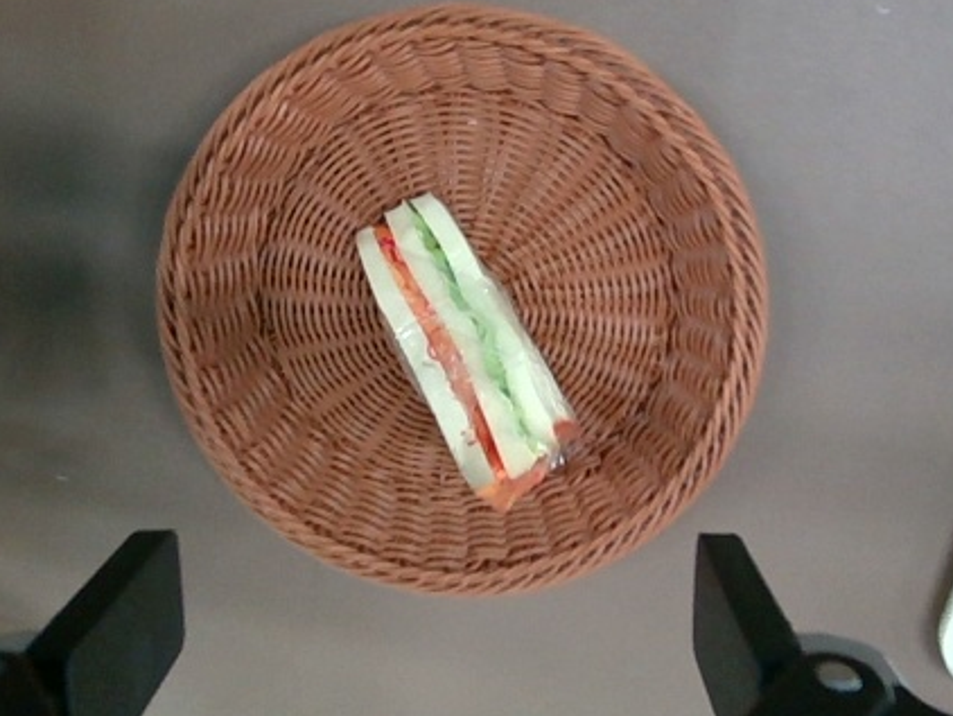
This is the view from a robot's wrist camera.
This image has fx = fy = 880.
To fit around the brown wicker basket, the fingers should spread 11.4 inches.
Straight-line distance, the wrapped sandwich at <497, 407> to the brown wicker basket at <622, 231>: 5.0 inches.
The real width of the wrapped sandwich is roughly 2.0 inches.
